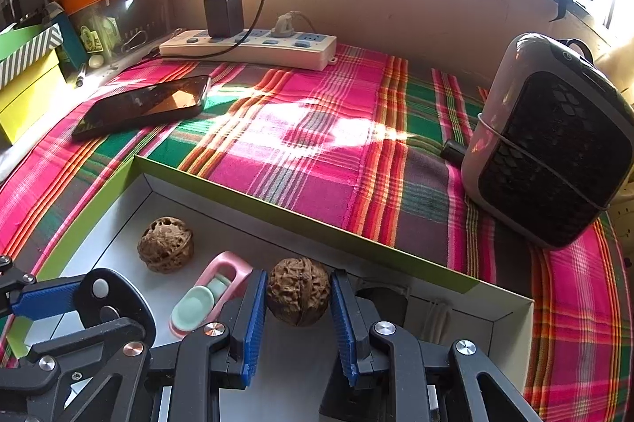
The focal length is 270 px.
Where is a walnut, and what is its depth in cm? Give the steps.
Pixel: (298, 284)
Opposite edges: (293, 325), (304, 257)
Span in the image = √((304 − 293)² + (325 − 257)²) = 69 px
Actual span ≈ 2.9 cm
Depth = focal length × actual span / span in the image = 270 × 2.9 / 69 = 11.3 cm
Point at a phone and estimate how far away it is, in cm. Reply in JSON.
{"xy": [171, 101], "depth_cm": 22.8}
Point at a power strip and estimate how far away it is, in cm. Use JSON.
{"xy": [308, 51], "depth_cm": 26.8}
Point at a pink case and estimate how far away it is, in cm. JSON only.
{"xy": [225, 260], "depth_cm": 12.2}
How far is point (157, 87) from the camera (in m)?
0.251
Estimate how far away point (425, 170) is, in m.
0.188
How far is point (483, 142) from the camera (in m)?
0.137
